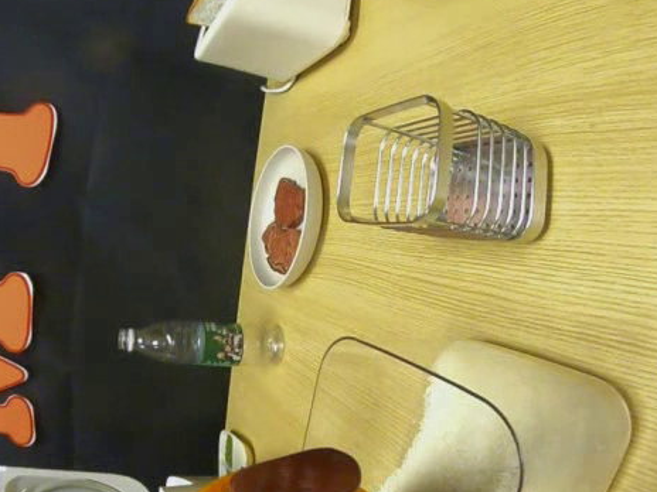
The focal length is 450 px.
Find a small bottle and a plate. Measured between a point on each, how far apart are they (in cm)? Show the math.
Small bottle: at (213, 344), depth ≈ 56.2 cm
Plate: at (288, 164), depth ≈ 59.8 cm
Offset across the image ≈ 28.5 cm
Depth offset = 59.8 − 56.2 = 3.6 cm
Straight-line distance = √(offset across the image² + depth offset²) = √(28.5² + 3.6²) = 28.7 cm
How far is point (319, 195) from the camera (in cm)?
50.3
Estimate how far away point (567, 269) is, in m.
0.223
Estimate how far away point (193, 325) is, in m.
0.568
